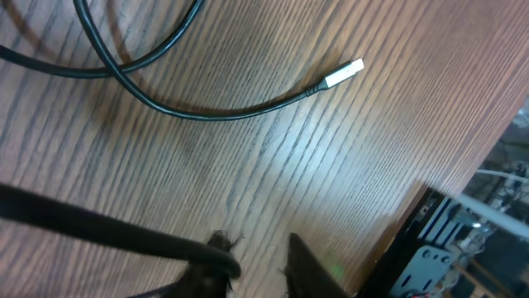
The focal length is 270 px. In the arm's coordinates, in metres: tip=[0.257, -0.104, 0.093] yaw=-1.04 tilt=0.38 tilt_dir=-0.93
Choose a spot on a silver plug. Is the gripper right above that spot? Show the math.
Silver plug: at (355, 68)
Going straight down, the gripper lands at: (207, 146)
Gap right in the image ≈ 0.103 m
Gap up in the image ≈ 0.050 m
Image right, in the arm's axes = (cos(yaw), sin(yaw)) = (cos(-1.04), sin(-1.04)) = (0.506, -0.862)
Image up, in the arm's axes = (-sin(yaw), cos(yaw)) = (0.862, 0.506)
Move = gap right * image right + gap up * image up = 0.103 * (0.506, -0.862) + 0.050 * (0.862, 0.506) = (0.095, -0.063) m
Goal = tip + move = (0.257, -0.104) + (0.095, -0.063) = (0.352, -0.167) m
Length of the move = sqrt(0.095^2 + (-0.063)^2) = 0.114 m
Lined up (within 0.02 m)? 0.114 >= 0.02, so no
